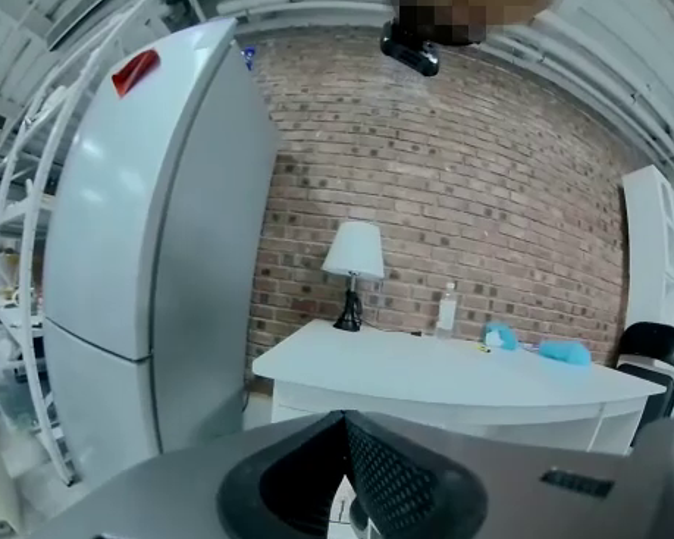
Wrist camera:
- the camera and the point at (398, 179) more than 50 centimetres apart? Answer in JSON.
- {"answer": true}
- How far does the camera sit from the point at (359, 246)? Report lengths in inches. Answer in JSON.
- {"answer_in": 28}
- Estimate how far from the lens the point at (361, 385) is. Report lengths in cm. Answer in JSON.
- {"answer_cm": 30}
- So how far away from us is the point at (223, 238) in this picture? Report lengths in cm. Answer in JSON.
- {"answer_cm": 62}
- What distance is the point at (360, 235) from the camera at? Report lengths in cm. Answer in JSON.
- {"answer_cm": 71}
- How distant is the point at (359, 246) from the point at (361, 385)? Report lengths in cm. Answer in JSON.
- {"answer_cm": 47}
